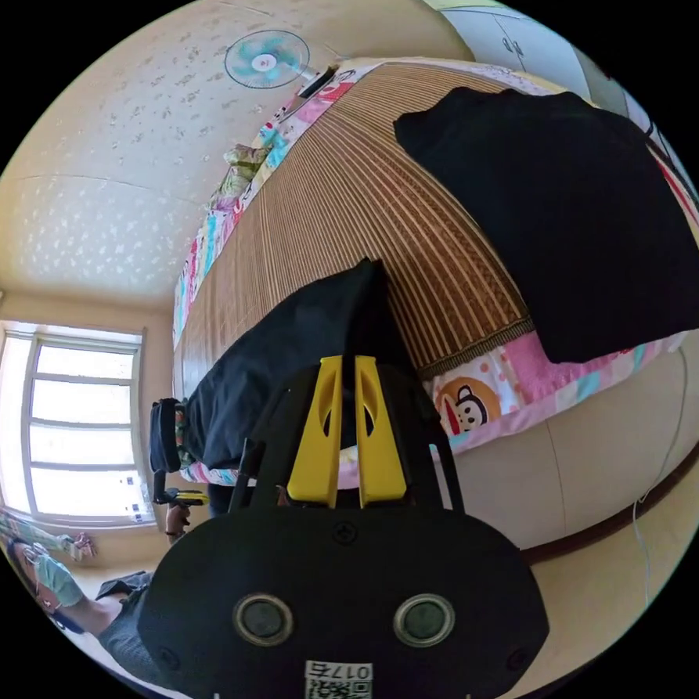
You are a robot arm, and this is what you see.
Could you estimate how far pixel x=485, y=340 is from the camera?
Estimated at 17 centimeters.
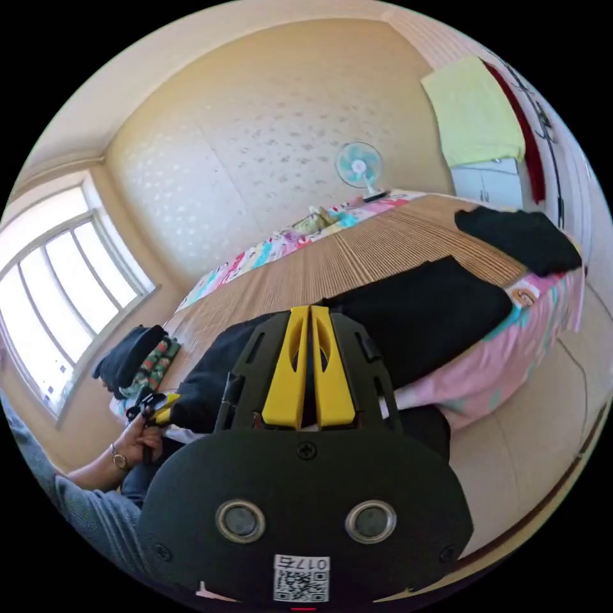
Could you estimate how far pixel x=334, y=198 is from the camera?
Estimated at 134 centimeters.
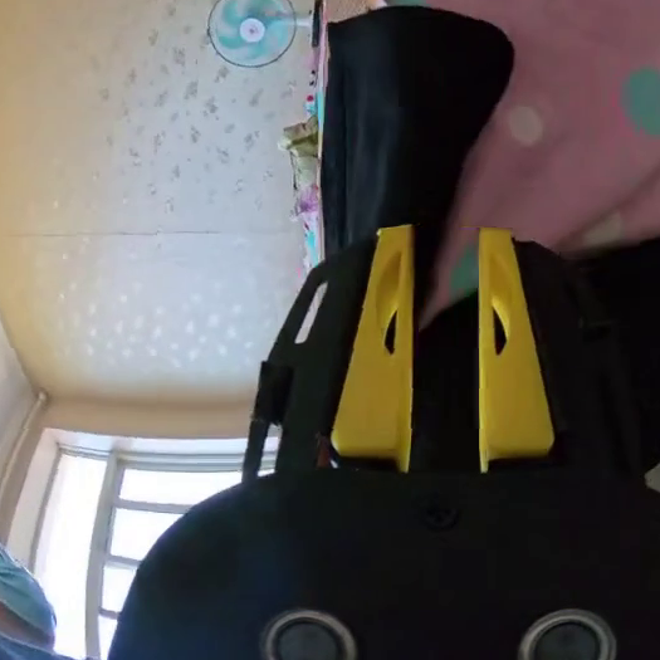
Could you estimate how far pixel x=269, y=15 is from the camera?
Estimated at 101 centimeters.
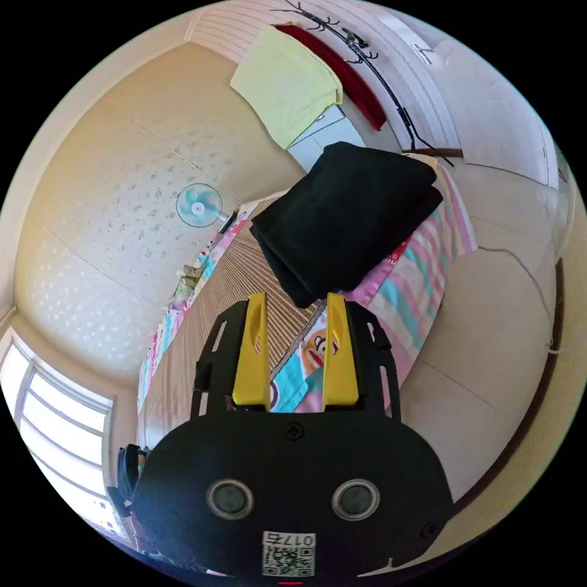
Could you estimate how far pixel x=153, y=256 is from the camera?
Estimated at 115 centimeters.
